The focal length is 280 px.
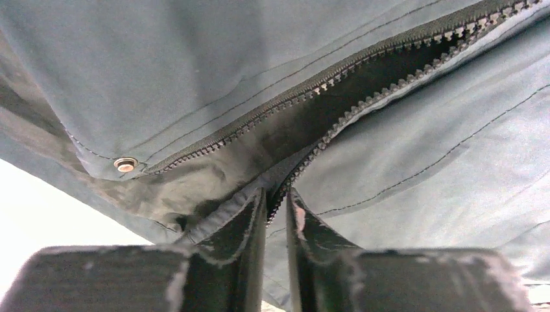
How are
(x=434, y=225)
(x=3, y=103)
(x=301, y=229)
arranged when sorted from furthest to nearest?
(x=434, y=225), (x=3, y=103), (x=301, y=229)

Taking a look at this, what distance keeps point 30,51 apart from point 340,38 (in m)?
0.101

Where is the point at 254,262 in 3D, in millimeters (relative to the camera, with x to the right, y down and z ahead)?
(-7, 30, 79)

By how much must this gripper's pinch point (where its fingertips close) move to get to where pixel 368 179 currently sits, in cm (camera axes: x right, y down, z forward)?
(5.1, -0.6, 0.6)

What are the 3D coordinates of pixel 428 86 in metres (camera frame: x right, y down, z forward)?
(0.066, -0.031, 0.124)

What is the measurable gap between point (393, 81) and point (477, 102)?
0.042 m

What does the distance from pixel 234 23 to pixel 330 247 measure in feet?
0.241

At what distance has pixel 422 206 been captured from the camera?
17.3 cm

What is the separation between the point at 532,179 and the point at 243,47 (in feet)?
0.599

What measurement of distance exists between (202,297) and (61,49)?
93mm

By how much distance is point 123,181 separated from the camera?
149 millimetres

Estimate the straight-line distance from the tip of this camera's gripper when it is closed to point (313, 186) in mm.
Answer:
26

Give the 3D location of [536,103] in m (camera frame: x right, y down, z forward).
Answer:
(0.122, -0.026, 0.132)

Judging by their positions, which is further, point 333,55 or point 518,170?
point 518,170

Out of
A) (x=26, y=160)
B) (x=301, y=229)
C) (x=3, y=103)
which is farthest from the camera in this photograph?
(x=26, y=160)

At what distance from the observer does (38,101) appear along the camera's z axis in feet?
0.368

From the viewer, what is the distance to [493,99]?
129 mm

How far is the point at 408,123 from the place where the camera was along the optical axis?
0.433ft

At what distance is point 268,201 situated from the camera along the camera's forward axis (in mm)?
150

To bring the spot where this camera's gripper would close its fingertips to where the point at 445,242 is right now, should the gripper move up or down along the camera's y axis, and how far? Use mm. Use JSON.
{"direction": "down", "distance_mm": 43}

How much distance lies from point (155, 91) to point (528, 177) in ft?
0.668

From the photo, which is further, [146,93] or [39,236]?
[39,236]

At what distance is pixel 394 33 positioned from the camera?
0.337 ft

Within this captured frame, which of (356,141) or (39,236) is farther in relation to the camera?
(39,236)

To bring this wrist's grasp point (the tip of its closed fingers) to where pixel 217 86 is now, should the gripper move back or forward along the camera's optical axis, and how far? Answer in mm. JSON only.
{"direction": "back", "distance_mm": 41}

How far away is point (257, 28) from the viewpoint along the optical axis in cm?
9.1

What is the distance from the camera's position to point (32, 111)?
0.379 ft
